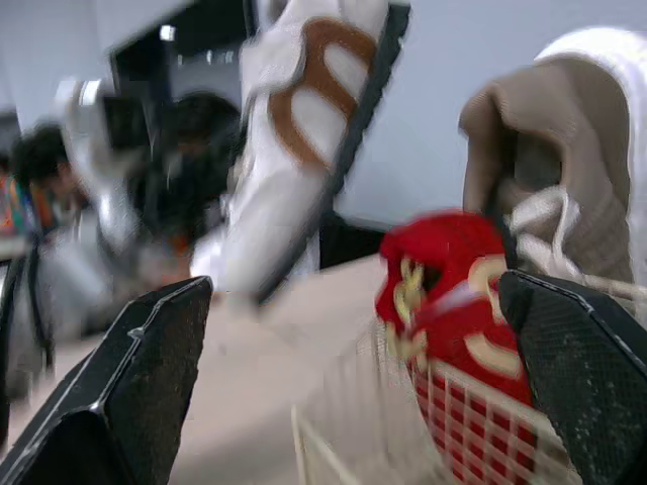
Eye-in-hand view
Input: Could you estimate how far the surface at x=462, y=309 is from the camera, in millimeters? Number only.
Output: 194
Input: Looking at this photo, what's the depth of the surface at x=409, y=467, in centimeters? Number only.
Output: 29.1
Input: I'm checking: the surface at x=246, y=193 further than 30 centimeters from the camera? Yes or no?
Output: no
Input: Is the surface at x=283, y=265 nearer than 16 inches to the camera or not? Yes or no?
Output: yes
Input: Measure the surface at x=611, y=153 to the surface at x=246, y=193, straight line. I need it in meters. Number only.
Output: 0.182
